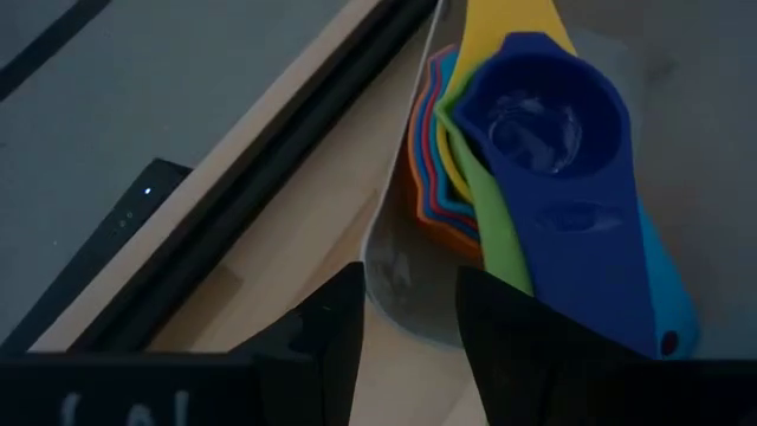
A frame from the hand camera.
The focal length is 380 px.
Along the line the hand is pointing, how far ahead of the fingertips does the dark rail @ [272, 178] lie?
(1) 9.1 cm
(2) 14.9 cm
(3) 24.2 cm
1
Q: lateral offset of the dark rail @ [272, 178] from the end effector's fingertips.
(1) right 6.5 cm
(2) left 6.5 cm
2
